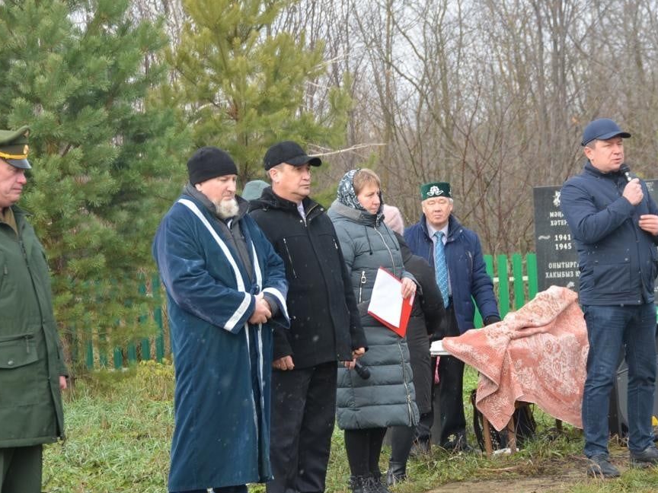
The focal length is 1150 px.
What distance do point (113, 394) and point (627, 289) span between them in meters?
6.85

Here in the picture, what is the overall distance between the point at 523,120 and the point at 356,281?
1778 cm

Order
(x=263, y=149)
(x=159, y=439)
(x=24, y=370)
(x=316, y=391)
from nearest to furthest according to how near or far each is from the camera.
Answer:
(x=24, y=370) → (x=316, y=391) → (x=159, y=439) → (x=263, y=149)

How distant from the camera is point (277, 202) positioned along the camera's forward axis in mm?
5950

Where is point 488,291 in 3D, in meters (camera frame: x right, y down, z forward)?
(1.16, 0.32, 8.34)

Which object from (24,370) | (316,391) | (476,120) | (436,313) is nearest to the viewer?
(24,370)

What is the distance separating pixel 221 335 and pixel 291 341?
586mm

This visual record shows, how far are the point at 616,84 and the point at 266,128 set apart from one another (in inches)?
664

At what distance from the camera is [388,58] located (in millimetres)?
25474

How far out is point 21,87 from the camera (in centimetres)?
1154

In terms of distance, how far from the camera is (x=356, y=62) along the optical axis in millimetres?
27415

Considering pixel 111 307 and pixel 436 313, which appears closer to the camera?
pixel 436 313

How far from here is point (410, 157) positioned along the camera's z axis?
74.5 feet

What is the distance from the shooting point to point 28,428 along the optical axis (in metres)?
4.43

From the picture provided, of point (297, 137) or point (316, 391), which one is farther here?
point (297, 137)

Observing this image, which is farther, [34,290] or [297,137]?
[297,137]

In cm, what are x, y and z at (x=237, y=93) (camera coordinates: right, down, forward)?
(-112, -189, 1438)

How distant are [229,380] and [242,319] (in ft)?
0.96

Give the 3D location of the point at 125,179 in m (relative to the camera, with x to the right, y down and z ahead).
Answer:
(-2.09, -0.68, 11.98)

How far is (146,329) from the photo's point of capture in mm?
12385

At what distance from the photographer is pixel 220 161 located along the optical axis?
5.49m

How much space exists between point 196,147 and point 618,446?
7639 millimetres

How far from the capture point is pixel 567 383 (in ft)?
25.6
